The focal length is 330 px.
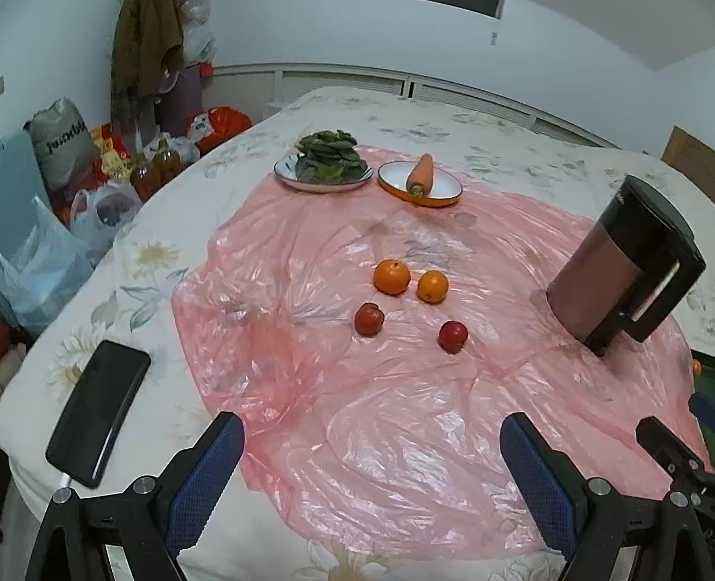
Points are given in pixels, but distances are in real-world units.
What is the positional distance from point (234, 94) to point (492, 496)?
2424 mm

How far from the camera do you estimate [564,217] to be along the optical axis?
64.5 centimetres

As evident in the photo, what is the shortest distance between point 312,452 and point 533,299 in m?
0.370

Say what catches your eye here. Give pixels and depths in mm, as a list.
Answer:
- pink plastic sheet (394, 445): 257 mm
- carrot (419, 181): 571 mm
- black phone (98, 404): 247 mm

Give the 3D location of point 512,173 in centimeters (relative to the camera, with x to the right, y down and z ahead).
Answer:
(42.6, -33.8, 81.3)

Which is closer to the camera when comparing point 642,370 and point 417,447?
point 417,447

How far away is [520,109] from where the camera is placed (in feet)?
5.590

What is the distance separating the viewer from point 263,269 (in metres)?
0.403

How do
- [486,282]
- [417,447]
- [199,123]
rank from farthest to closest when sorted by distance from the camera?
1. [199,123]
2. [486,282]
3. [417,447]

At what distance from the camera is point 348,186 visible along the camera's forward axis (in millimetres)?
572

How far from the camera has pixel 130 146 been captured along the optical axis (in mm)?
1402

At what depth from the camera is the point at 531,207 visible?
2.132 feet

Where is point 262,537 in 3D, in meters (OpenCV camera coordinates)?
(-0.074, 0.181, 0.187)

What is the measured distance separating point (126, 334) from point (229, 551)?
0.268 m

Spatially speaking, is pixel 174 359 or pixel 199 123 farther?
pixel 199 123

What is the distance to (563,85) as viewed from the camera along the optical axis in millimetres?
1496

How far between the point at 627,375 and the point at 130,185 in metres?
1.709

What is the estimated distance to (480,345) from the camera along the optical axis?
0.355 meters
